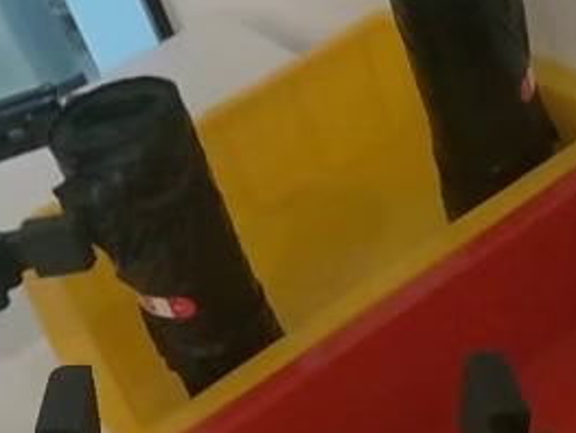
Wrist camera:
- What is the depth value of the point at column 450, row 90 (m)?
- 0.330 m
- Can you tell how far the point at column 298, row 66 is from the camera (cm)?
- 45.8 cm
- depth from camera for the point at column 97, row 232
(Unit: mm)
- 275 mm
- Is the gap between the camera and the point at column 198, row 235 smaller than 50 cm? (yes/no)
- yes
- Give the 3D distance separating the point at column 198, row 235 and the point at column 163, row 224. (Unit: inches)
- 0.6 in
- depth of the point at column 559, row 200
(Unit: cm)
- 32.3 cm
